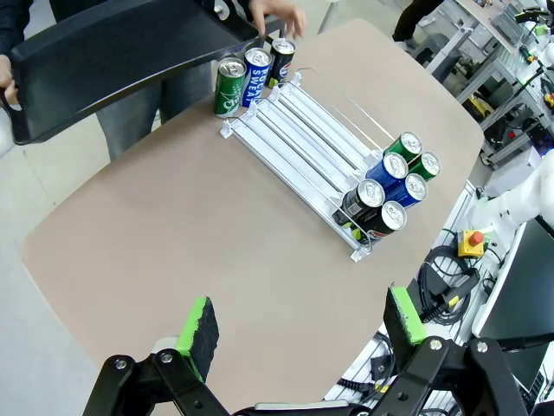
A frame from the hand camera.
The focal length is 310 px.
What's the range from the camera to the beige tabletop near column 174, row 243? Close to 52.9 cm.
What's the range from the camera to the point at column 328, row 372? Close to 51.9 cm.
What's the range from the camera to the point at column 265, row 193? Close to 60.2 cm.
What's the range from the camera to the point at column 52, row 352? Close to 105.7 cm.
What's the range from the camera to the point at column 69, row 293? Close to 45.3 cm.
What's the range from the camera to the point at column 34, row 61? Close to 41.0 cm.
